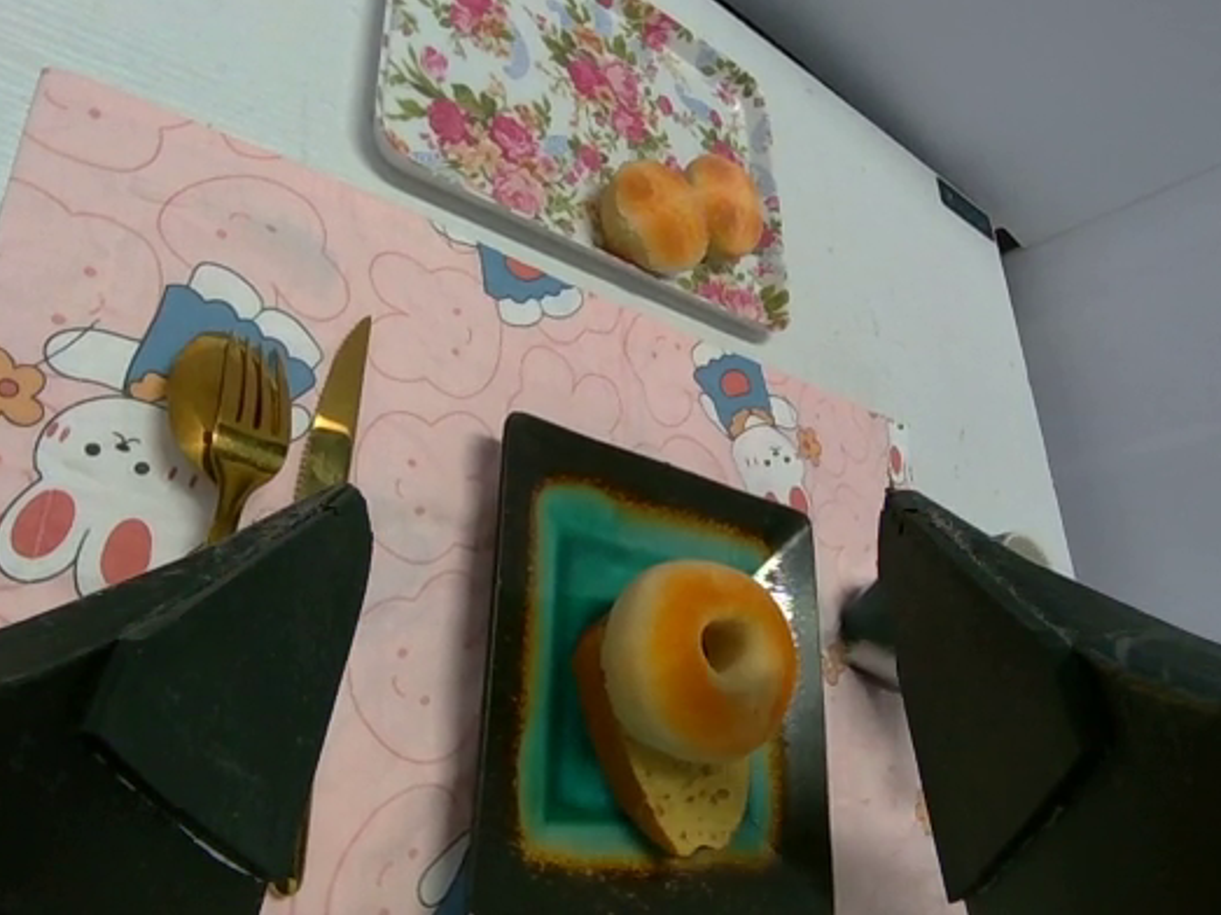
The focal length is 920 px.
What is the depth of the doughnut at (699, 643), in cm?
36.6
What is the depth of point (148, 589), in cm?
9.8
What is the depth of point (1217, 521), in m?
0.808
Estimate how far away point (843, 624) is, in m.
0.550
